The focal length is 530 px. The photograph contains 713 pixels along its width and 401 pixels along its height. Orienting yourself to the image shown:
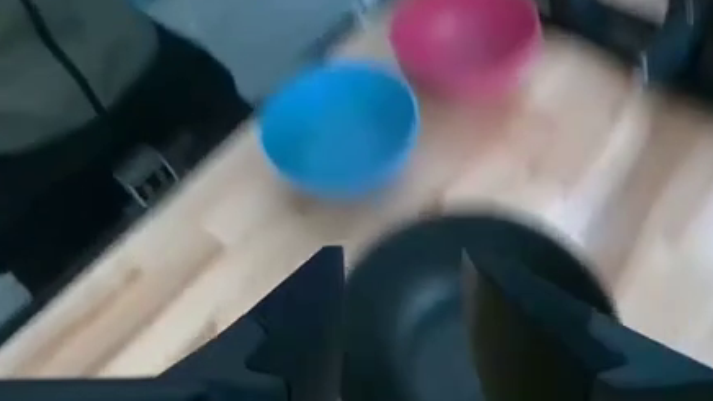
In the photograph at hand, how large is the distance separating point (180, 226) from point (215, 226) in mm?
37

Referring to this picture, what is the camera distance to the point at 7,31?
2.385 ft

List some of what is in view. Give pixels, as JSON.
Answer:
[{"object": "black bowl", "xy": [411, 331]}]

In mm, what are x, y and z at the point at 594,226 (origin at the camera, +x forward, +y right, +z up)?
(488, 219, -24)

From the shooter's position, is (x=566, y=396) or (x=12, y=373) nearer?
(x=566, y=396)

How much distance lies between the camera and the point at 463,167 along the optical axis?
536 mm

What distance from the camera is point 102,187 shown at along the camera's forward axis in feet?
2.885

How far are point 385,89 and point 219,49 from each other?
1.494 m

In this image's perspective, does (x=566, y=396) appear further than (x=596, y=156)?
No

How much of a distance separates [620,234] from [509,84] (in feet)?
0.579

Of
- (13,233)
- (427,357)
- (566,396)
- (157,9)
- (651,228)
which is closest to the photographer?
(566,396)

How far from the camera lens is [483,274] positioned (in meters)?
0.091

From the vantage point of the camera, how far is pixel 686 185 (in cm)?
49.6

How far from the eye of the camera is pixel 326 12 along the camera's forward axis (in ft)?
6.201

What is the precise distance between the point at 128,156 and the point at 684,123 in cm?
80.0

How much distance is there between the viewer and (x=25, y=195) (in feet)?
2.670

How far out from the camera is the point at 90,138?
0.860m

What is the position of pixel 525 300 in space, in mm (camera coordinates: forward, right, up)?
(79, 25, -15)
